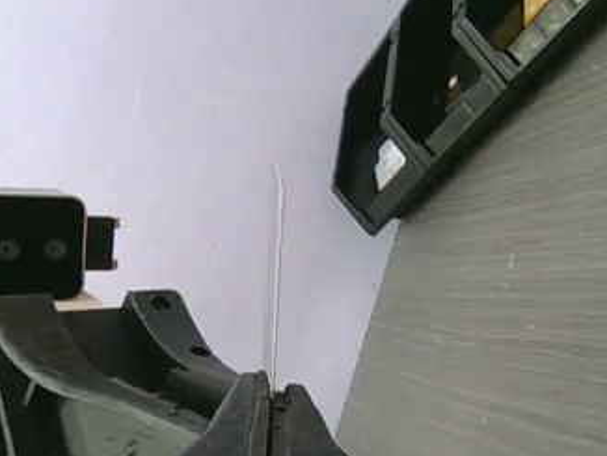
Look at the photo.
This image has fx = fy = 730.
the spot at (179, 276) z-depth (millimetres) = 773
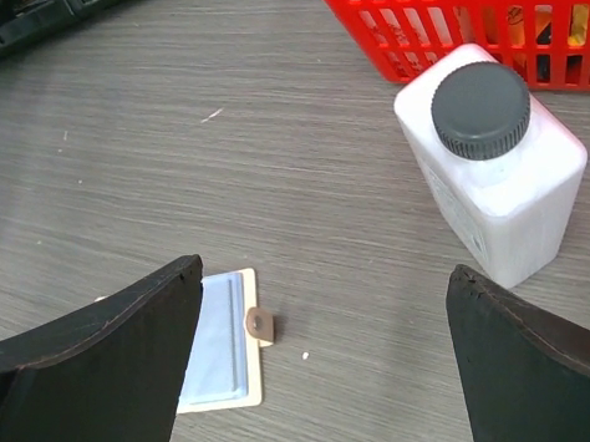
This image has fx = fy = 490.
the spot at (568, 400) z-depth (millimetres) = 72
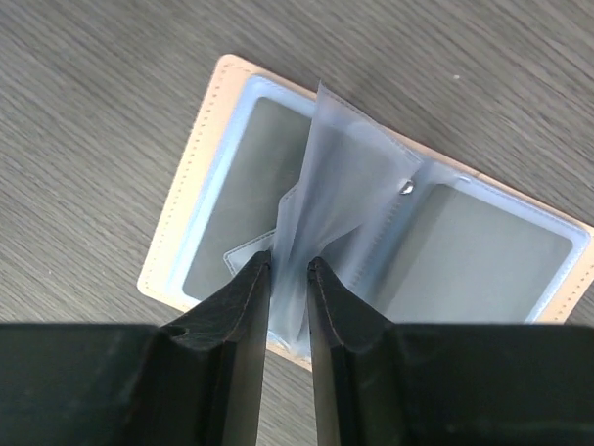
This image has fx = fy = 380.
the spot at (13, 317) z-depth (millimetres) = 180
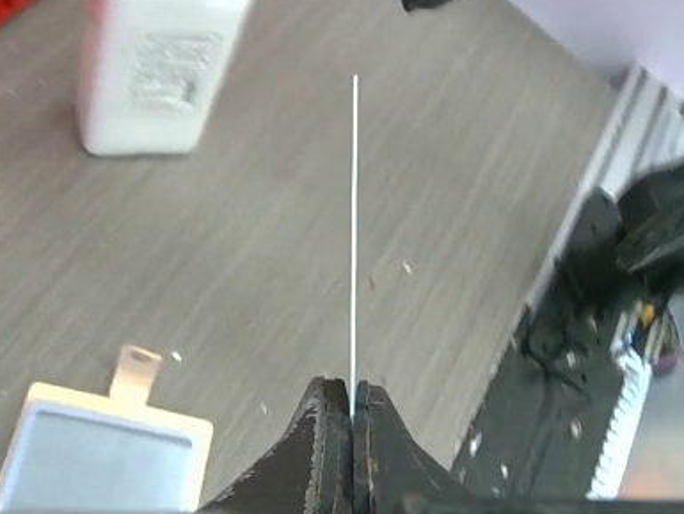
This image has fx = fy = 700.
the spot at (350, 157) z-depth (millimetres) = 548
